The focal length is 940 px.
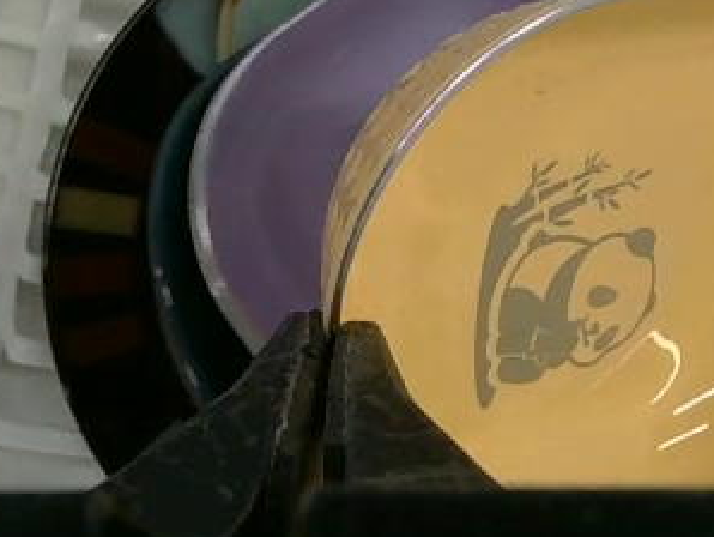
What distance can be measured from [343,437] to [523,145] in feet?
0.314

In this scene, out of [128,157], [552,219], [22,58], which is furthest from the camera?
[22,58]

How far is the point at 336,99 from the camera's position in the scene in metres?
0.233

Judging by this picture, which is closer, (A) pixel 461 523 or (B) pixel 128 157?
(A) pixel 461 523

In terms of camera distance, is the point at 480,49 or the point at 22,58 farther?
the point at 22,58

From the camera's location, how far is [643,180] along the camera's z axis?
0.639 ft

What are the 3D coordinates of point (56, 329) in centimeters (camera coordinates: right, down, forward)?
(-8.1, 1.6, 25.7)

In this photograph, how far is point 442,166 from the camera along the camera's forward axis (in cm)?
16.8

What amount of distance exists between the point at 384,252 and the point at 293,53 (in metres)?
0.077

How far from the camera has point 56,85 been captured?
311 millimetres

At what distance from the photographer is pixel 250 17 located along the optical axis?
0.266 m

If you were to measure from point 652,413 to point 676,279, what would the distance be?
0.109ft

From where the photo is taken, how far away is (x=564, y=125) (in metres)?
0.178

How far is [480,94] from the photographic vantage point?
16.4 cm

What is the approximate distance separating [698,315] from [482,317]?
62mm

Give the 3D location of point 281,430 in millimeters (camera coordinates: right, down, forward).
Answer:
(-8, 16, 97)

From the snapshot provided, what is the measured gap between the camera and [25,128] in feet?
1.014

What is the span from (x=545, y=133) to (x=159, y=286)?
0.097 metres

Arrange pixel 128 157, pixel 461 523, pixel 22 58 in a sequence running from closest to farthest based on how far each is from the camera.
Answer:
1. pixel 461 523
2. pixel 128 157
3. pixel 22 58

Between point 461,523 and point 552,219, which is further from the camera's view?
point 552,219

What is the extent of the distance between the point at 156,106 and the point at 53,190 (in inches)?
1.49

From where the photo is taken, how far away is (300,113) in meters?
0.228

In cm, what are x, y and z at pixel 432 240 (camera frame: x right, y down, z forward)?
(1.4, -0.5, 17.4)
